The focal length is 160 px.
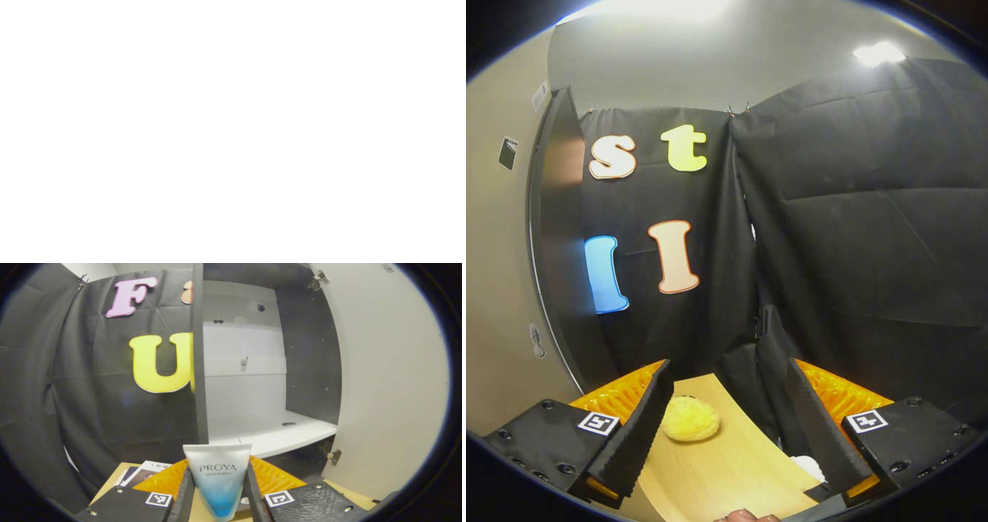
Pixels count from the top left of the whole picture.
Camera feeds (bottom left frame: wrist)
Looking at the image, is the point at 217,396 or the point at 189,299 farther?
the point at 189,299

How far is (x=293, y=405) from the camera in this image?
24.10 inches

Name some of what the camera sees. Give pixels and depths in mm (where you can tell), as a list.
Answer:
- cabinet (247, 351): 588 mm
- door (388, 371)
- tube (218, 484): 110 mm

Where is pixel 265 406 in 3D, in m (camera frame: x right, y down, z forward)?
(0.143, 0.065, 0.632)

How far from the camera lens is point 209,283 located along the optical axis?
52.7 centimetres

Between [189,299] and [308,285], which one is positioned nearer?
[308,285]

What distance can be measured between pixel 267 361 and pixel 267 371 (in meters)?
0.048

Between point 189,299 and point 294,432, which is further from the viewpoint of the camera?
point 189,299

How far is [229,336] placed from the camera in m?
0.565

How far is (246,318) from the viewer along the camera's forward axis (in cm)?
58.2

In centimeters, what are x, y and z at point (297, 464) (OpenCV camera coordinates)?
(26.0, 32.0, 49.8)

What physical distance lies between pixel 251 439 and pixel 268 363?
372mm

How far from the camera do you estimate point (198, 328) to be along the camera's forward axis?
21.7 cm

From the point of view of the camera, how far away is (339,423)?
1.188ft

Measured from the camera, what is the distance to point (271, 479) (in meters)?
0.091

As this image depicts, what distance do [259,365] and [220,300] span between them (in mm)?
359

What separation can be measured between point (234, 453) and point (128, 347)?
81.9 centimetres

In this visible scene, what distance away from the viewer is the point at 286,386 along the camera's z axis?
655mm
